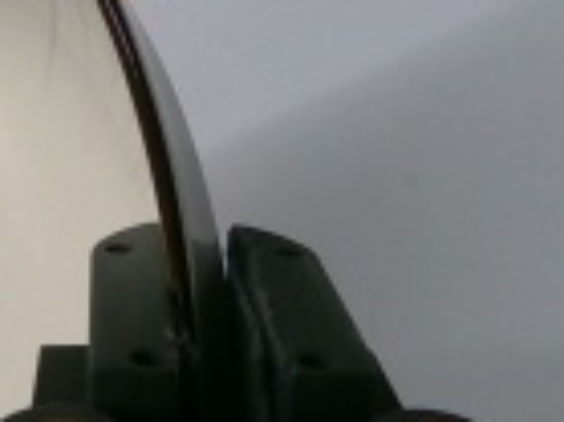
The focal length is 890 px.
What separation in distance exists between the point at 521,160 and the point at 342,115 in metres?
0.067

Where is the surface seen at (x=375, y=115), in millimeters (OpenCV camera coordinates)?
(25, -27, 263)

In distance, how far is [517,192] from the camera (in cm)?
21.5

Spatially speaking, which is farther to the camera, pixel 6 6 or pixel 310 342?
pixel 6 6

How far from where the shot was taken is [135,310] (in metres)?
0.083

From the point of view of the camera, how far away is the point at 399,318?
0.216 m

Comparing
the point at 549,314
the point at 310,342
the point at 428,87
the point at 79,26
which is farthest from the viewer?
the point at 428,87

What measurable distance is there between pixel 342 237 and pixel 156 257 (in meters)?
0.149

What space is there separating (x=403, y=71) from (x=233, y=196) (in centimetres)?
6.5

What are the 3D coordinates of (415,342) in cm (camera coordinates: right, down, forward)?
(3.0, 3.1, 21.0)

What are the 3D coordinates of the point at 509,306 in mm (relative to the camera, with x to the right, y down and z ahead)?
(48, 21, 200)

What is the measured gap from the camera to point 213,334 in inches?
3.46

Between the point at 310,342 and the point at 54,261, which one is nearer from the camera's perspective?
the point at 310,342

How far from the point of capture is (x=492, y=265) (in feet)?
0.684

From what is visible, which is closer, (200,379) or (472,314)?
(200,379)

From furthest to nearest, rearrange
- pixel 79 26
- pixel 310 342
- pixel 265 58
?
pixel 265 58, pixel 79 26, pixel 310 342

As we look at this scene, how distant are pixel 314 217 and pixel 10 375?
0.121m

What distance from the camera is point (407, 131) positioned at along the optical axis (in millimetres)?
249

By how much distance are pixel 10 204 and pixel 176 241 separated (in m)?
0.078

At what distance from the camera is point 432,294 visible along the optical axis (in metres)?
0.214

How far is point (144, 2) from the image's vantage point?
41.8cm

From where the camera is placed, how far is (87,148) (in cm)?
14.0
